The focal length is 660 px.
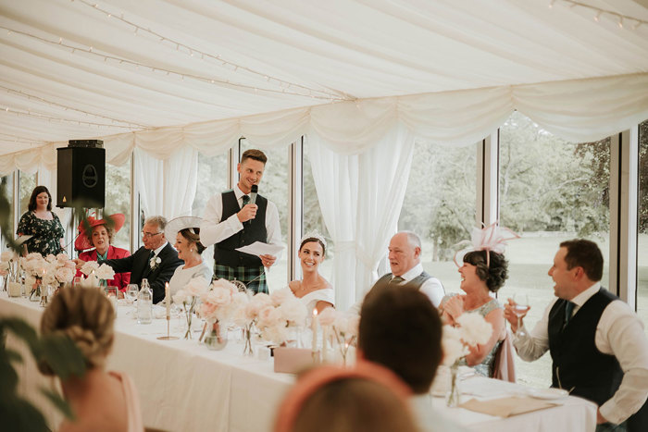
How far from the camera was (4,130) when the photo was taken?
32.0ft

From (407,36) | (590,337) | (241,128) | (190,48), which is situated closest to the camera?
(590,337)

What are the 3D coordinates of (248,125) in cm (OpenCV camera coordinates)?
(-77, -93, 679)

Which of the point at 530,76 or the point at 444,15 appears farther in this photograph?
the point at 530,76

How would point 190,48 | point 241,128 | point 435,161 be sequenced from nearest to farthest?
point 190,48 → point 435,161 → point 241,128

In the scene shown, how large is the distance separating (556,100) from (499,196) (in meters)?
1.11

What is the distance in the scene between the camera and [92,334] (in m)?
1.58

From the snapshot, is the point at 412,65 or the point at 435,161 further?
the point at 435,161

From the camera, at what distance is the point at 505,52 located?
381 centimetres

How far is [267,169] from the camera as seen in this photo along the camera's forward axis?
7398 mm

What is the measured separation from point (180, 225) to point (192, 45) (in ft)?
4.50

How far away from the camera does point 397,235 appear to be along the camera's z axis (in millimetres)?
4160

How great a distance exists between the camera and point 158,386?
3.31 meters

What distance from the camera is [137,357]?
355 centimetres

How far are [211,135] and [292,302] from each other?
474 centimetres

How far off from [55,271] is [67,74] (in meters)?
1.88

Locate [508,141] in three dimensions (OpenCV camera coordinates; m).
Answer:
(1.45, -0.58, 5.20)

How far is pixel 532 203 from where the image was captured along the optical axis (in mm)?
5039

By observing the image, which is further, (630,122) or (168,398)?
(630,122)

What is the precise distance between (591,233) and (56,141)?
8745 mm

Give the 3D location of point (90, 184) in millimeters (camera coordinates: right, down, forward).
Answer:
(-2414, -325, 6832)

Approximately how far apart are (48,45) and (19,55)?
515mm

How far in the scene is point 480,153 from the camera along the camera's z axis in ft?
17.4
